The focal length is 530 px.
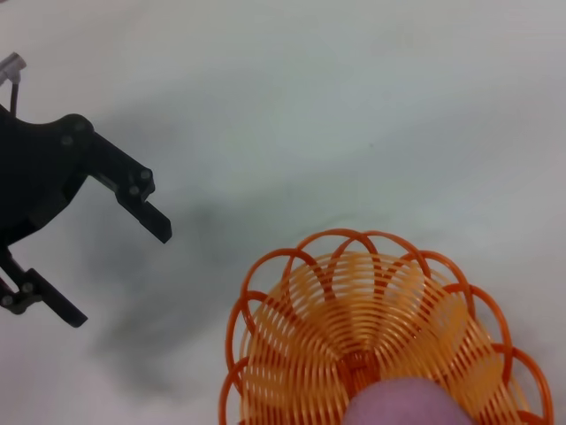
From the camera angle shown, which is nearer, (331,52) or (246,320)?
(246,320)

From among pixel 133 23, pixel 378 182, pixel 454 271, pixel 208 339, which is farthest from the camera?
pixel 133 23

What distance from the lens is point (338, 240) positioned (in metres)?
0.313

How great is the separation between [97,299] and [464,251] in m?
0.216

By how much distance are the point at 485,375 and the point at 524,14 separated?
29.4cm

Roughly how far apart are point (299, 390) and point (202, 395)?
57mm

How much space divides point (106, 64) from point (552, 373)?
421 mm

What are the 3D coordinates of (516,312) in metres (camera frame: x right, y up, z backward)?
(0.113, -0.049, -0.268)

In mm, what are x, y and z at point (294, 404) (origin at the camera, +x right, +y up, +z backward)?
(3, -86, -244)

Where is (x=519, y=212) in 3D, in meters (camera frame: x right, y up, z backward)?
(0.129, 0.001, -0.302)

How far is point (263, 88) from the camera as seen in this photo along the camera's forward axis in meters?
0.415

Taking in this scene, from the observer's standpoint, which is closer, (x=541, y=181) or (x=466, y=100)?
(x=541, y=181)

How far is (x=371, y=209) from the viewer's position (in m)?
0.324

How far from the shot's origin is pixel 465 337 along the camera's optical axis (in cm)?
23.6

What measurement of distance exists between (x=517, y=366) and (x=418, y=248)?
0.258 ft

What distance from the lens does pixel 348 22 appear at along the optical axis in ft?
1.452

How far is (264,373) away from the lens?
247 mm

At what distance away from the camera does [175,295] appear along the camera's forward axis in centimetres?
31.7

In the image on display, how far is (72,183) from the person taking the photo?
26.2cm

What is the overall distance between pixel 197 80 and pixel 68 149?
19.8 centimetres

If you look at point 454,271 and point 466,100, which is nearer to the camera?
point 454,271

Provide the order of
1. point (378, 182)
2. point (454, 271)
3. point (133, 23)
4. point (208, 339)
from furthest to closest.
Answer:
point (133, 23) → point (378, 182) → point (208, 339) → point (454, 271)

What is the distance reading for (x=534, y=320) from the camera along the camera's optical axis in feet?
0.866
